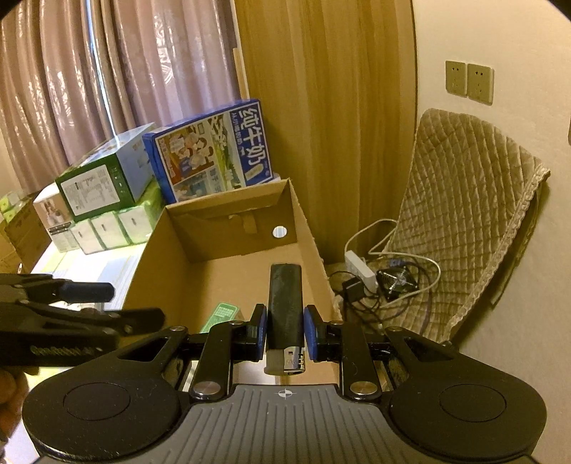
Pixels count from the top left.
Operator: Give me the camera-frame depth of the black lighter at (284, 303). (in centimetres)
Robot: Depth: 14.5 centimetres.
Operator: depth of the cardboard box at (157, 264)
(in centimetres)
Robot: 34.9 centimetres.
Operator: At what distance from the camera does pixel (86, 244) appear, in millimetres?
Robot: Its depth is about 555 millimetres.
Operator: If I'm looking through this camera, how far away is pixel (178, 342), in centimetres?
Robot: Depth: 7.9 centimetres.
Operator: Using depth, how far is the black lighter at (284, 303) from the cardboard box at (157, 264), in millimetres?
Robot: Estimated: 273 millimetres.
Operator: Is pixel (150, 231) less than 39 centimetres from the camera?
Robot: no
